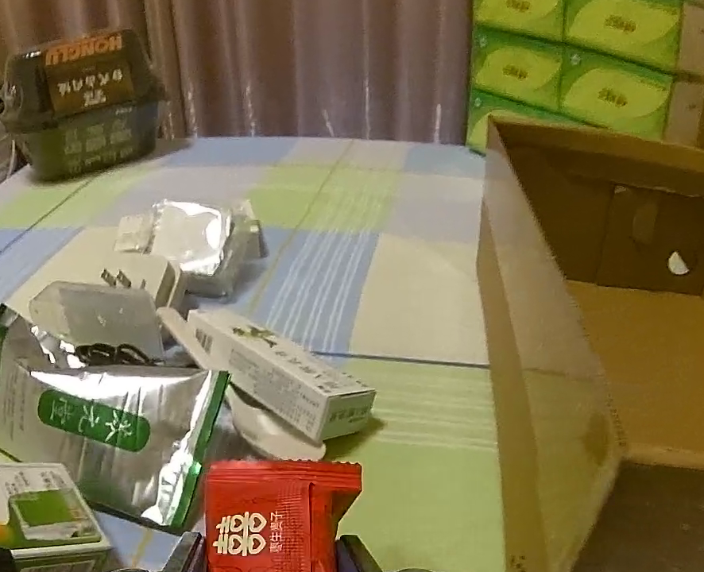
Prompt: Estimate the real-world distance between the spot at (64, 92) and the spot at (114, 446). Report lengths in centimetres.
Response: Around 51.9 centimeters.

Prompt: Estimate the real-world distance between the spot at (657, 504) and the spot at (520, 384). Report lengths in centimetres.
Response: Around 12.4 centimeters.

Prompt: Estimate the real-world distance between the spot at (655, 528) and the spot at (388, 357). Report lengths in centimetres.
Response: Around 24.6 centimeters.

Prompt: How far back is the spot at (114, 446) relative to the spot at (655, 528), as seen by the camera? Report lengths in centimetres.
Response: Around 12.5 centimeters.

Prompt: I want to know how far the spot at (520, 384) is from the camera. Report lengths in centimetres.
Response: Around 25.9 centimeters.

Prompt: Give me the range from the camera to the spot at (64, 92). Report lengths in centimetres.
Response: Around 61.8 centimeters.

Prompt: Need depth of the spot at (388, 357) from the camera. Report lengths in centimetres.
Response: Around 37.7 centimeters.

Prompt: Is the spot at (657, 504) further away from the camera than the spot at (314, 186)? True or false?
Response: False.

